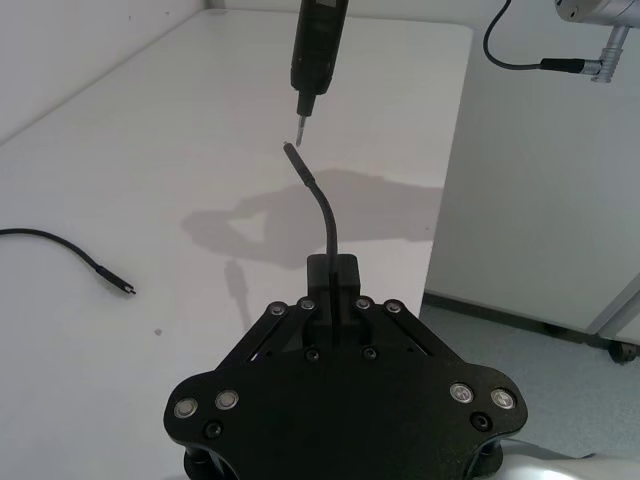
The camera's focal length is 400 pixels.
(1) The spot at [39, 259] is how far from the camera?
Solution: 0.334 m.
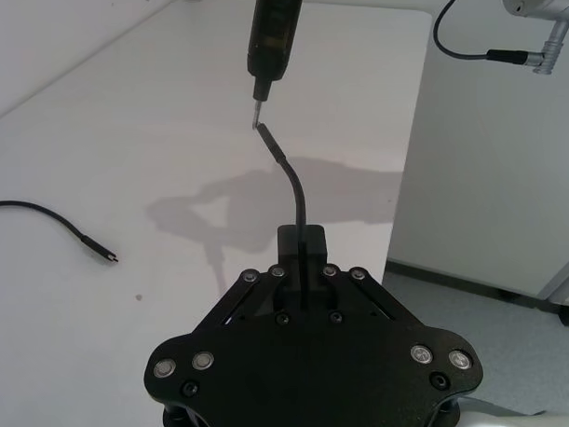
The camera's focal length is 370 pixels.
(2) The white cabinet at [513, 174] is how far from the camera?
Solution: 0.810 m.
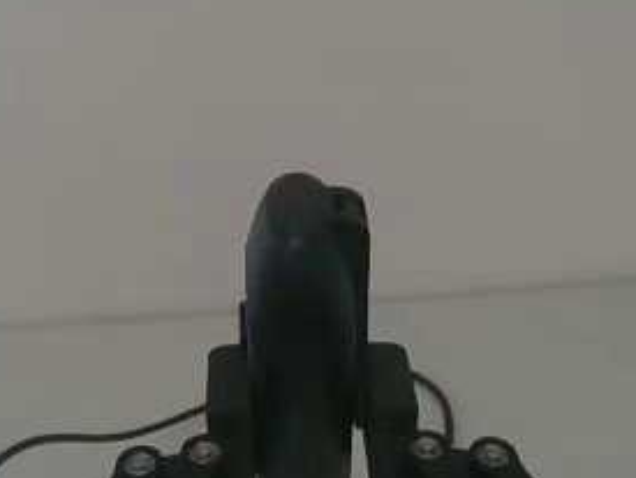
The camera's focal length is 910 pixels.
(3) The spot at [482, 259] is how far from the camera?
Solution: 0.660 m.
